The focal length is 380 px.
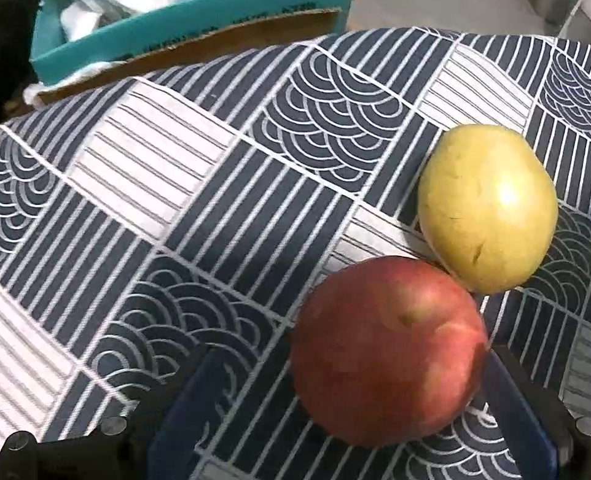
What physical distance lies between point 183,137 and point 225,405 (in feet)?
0.449

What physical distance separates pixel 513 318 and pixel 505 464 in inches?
3.04

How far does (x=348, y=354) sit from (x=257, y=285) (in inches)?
2.94

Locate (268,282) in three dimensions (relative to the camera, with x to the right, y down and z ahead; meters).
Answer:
(-0.013, 0.020, 0.177)

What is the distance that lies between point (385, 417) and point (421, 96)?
0.615 feet

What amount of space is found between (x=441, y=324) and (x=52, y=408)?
17.7 centimetres

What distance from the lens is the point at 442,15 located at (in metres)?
0.883

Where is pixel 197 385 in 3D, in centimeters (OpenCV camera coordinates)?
(-2.7, 3.8, 9.1)

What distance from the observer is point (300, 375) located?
12.2 cm

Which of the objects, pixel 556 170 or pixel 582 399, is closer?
pixel 582 399

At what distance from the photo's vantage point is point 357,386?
108 millimetres

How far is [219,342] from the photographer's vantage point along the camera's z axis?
165mm

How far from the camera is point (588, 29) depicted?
0.666 metres

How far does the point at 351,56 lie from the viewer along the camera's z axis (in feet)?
0.690

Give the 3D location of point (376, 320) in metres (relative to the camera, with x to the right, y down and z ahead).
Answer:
(0.025, 0.025, 0.113)

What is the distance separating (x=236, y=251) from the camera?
7.16 inches

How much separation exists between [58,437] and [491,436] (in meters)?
0.208

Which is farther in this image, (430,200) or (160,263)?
(160,263)

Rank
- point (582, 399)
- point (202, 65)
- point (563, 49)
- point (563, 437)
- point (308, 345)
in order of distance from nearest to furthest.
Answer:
1. point (563, 437)
2. point (308, 345)
3. point (582, 399)
4. point (202, 65)
5. point (563, 49)

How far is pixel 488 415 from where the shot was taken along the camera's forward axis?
0.489ft

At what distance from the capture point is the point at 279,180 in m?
0.195

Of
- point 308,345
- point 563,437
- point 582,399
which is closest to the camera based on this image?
point 563,437
